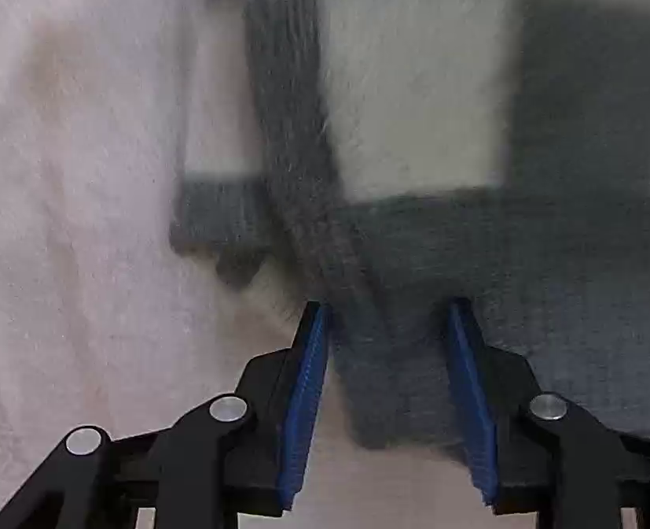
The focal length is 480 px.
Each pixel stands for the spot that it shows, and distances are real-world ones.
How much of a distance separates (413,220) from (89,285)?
127 millimetres

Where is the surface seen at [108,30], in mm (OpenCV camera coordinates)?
(-79, -79, 144)

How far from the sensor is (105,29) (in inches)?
5.69

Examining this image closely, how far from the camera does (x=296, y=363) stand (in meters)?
0.109

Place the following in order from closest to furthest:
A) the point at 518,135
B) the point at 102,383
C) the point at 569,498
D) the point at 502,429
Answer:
1. the point at 569,498
2. the point at 502,429
3. the point at 518,135
4. the point at 102,383

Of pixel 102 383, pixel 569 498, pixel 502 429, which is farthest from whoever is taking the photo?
pixel 102 383

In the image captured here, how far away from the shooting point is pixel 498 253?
145 mm

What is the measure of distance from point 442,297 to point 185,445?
93mm

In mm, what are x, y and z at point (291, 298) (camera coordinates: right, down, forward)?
(-11, 12, 163)

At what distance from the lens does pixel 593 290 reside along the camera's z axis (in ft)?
0.478

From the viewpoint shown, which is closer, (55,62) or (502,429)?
(502,429)

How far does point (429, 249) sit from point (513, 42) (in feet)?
0.222

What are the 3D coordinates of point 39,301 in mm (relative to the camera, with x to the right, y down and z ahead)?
(-123, 20, 181)

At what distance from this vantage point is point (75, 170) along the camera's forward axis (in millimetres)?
162

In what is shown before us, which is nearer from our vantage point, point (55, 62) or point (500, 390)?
point (500, 390)

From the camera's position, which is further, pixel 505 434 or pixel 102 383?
pixel 102 383

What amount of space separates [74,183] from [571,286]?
18.1cm

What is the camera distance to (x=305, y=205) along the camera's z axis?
5.69 inches

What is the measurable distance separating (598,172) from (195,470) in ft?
0.462

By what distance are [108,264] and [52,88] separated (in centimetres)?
7.0

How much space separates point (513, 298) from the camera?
146 millimetres

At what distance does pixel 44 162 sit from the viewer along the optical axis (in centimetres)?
16.2

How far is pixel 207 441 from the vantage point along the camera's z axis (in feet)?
0.266
